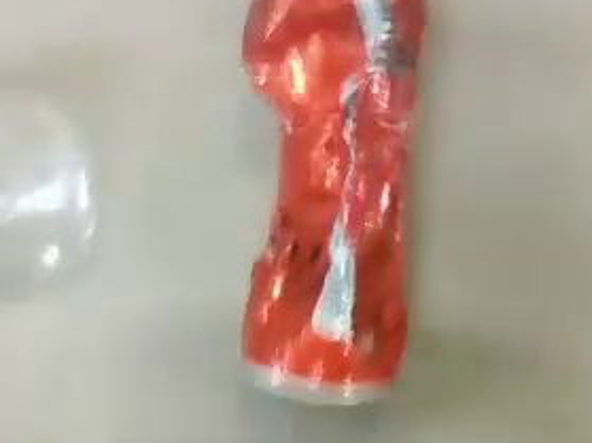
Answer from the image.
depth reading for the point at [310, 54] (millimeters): 218
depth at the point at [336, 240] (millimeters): 224
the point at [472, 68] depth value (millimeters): 253
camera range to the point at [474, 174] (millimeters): 258
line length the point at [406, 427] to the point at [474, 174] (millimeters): 94
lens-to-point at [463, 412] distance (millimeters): 268
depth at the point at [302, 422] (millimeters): 276
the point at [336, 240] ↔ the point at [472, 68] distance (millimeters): 80
